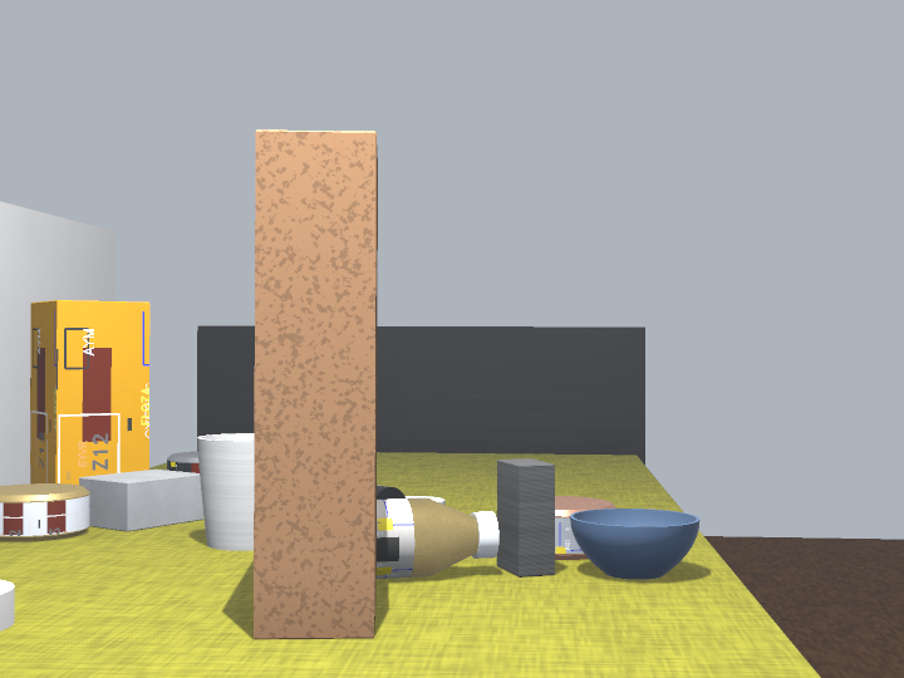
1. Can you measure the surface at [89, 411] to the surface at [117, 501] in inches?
~5.0 in.
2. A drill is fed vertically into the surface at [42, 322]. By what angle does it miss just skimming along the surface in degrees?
~0 degrees.
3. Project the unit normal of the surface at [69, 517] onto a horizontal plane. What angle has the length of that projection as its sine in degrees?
~90 degrees.
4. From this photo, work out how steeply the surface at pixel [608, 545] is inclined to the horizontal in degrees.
~67 degrees.
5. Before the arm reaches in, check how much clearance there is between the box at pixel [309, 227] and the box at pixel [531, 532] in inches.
~4.0 in.
